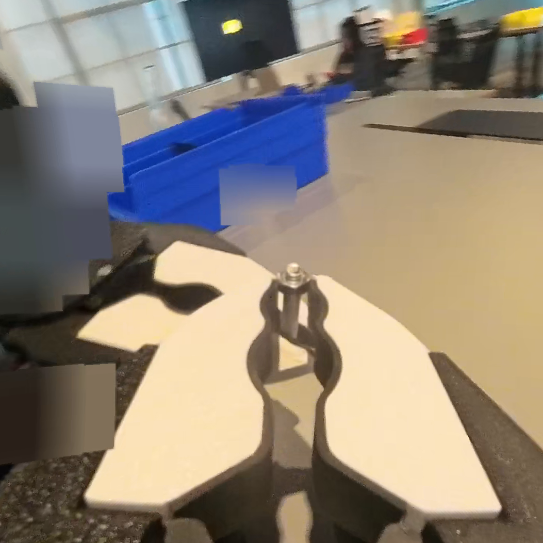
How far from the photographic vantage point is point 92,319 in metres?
0.172

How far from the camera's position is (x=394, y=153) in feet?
2.010

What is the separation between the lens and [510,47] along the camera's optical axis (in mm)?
5109

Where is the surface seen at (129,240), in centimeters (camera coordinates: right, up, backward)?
(-6.8, 1.4, -20.8)

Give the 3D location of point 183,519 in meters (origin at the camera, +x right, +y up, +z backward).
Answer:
(-0.012, -0.036, -0.057)

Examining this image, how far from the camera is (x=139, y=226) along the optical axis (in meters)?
0.217

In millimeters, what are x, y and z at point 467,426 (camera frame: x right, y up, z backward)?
(35, -28, -70)

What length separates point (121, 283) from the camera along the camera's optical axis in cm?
19.4

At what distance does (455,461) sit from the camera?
0.064 metres

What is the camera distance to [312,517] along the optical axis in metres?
0.186

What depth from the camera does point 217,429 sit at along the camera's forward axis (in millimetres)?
72

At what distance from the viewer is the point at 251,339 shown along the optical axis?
0.313 feet
